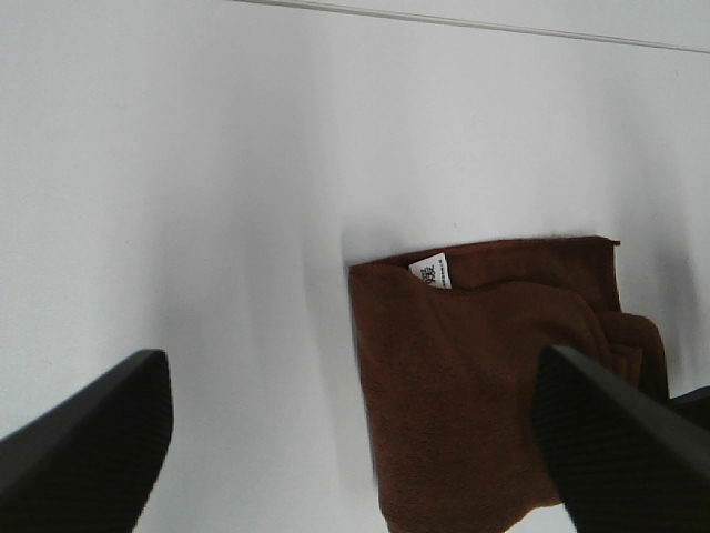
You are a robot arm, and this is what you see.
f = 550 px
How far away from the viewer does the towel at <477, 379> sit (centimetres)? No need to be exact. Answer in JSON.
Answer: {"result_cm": 28}
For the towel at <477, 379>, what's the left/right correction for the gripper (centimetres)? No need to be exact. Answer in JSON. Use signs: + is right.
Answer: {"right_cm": 7}
